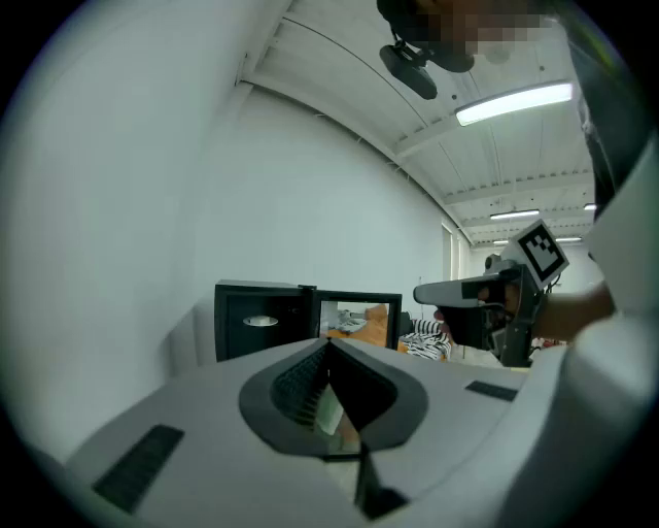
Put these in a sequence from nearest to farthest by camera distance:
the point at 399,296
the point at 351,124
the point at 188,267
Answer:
the point at 399,296, the point at 188,267, the point at 351,124

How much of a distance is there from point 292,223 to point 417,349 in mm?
1647

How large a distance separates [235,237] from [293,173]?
706 millimetres

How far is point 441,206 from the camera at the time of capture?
2956mm

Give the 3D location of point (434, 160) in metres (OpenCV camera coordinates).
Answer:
(1.643, -1.619, 1.911)

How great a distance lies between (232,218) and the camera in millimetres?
917

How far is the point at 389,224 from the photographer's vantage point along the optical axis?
6.156 feet

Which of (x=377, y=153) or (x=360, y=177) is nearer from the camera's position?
(x=360, y=177)

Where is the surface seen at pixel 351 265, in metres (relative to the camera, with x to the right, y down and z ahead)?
(0.212, 0.023, 1.477)

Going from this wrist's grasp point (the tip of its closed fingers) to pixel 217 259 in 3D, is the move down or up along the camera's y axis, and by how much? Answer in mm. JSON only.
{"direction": "up", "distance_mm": 77}

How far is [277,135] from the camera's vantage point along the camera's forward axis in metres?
1.086

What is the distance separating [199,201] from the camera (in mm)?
782

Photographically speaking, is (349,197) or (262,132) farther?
(349,197)

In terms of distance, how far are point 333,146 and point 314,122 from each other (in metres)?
0.341

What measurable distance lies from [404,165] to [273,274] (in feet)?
7.621

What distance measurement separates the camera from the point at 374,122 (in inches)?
58.15

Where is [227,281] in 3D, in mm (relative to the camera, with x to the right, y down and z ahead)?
(-467, 82, 633)

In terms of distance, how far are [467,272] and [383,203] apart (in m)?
5.784

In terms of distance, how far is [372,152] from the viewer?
1789mm

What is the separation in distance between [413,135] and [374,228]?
1.401 meters

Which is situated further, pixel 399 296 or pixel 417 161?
pixel 417 161

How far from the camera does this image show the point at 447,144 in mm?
1555

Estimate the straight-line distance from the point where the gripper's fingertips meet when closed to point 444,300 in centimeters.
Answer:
13.1

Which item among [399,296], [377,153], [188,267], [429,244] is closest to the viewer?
[399,296]

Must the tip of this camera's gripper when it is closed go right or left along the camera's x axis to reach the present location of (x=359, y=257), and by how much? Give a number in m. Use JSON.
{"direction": "right", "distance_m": 0.298}

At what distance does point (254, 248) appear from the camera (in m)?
1.001

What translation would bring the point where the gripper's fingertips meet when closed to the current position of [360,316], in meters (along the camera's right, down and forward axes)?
(0.130, 0.179, 0.546)
